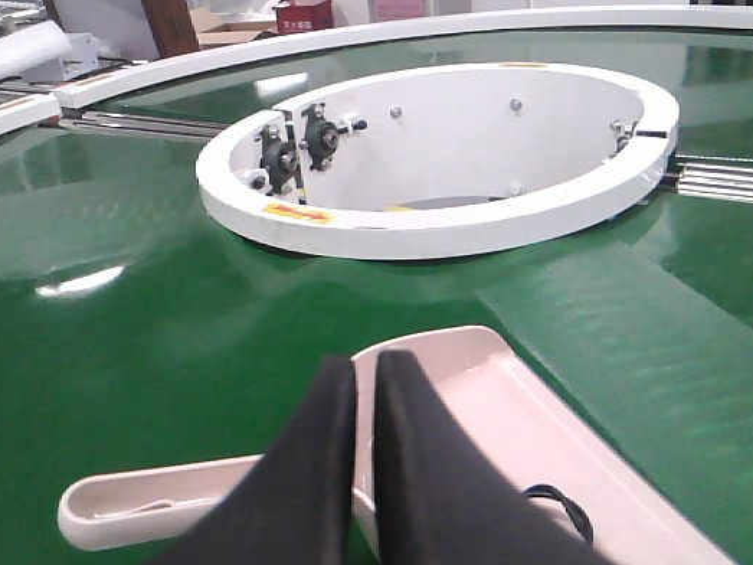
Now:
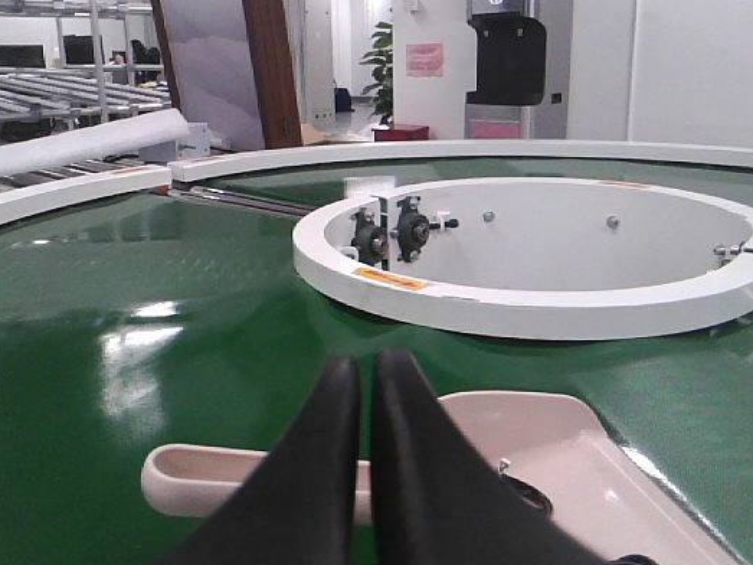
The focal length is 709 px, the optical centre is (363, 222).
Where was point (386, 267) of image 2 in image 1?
[300, 181]
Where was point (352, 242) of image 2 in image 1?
[260, 163]
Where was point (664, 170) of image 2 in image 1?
[563, 37]
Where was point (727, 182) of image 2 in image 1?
[623, 45]
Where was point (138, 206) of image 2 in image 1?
[29, 144]
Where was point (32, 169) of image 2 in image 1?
out of view
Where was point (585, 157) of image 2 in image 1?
[487, 30]
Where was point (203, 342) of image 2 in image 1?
[119, 305]
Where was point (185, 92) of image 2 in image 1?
out of view
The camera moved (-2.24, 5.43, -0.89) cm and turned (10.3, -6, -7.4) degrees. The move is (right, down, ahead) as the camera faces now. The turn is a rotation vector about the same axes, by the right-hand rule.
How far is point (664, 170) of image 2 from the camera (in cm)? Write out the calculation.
Match in image 1: (563, 37)
Lens distortion: small
With the camera's turn undone = (563, 37) rotated by (-10.3, 6, 7.4) degrees = (654, 196)
Disparity in y = 196 - 170 = 26 px
Pixels from centre = 196 - 222 = -26 px
Depth = (focal length * move down - pixels from centre * move ahead) / disparity = (709 * 5.43 - (-26) * (-0.89)) / 26 = (3849.87 - 23.14) / 26 = 3826.73 / 26 = 147.2 cm
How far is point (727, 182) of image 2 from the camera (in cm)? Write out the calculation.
Match in image 1: (623, 45)
Lens distortion: small
With the camera's turn undone = (623, 45) rotated by (-10.3, 6, 7.4) degrees = (716, 211)
Disparity in y = 211 - 182 = 29 px
Pixels from centre = 211 - 222 = -11 px
Depth = (focal length * move down - pixels from centre * move ahead) / disparity = (709 * 5.43 - (-11) * (-0.89)) / 29 = (3849.87 - 9.79) / 29 = 3840.08 / 29 = 132.4 cm
